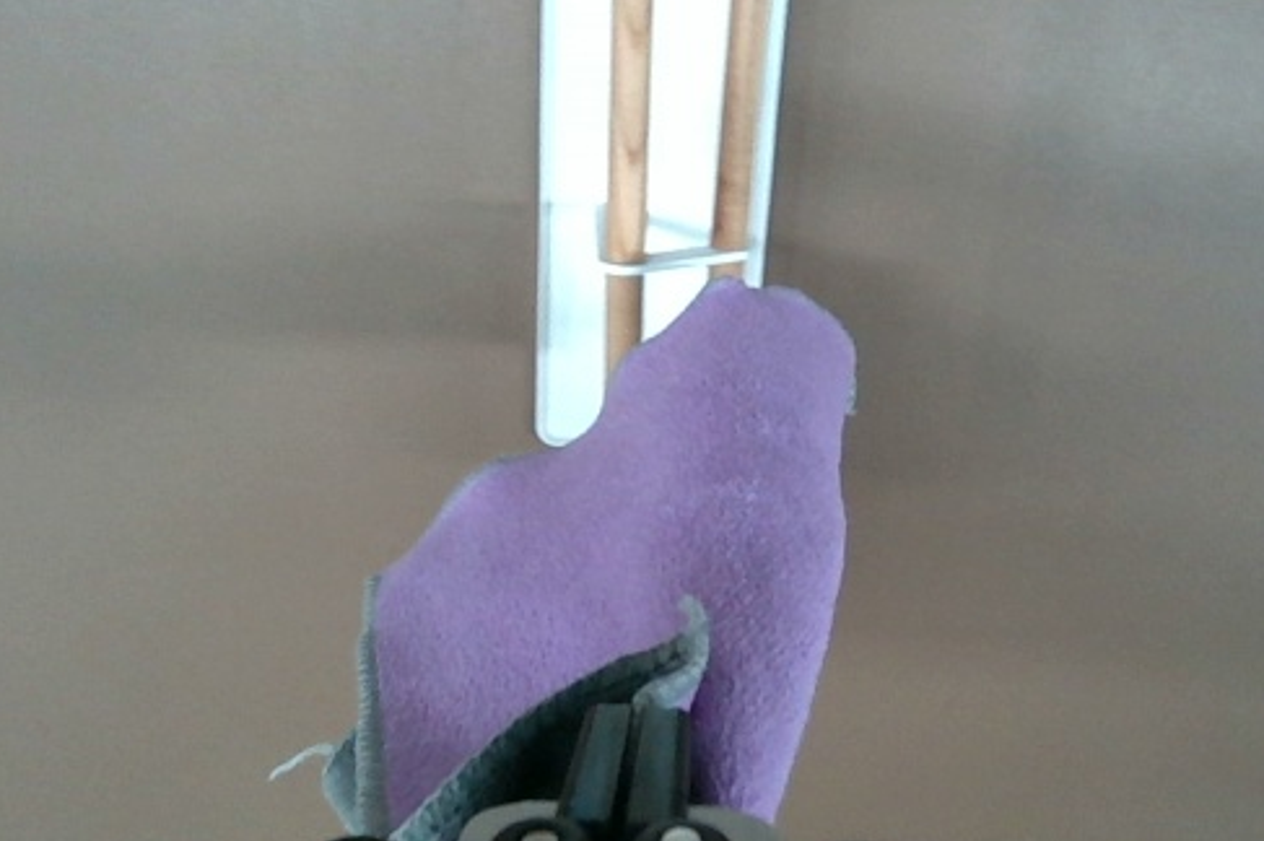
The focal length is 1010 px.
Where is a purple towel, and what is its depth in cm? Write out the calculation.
Pixel: (543, 600)
Edge pixels: (427, 536), (829, 630)
Size in the image = √((829 − 427)² + (630 − 536)²) = 413 px
Actual size ≈ 7.8 cm
Depth = focal length × actual size / size in the image = 1010 × 7.8 / 413 = 19.1 cm
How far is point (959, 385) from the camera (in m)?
0.525
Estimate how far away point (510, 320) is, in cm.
49.2
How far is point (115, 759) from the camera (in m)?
0.565
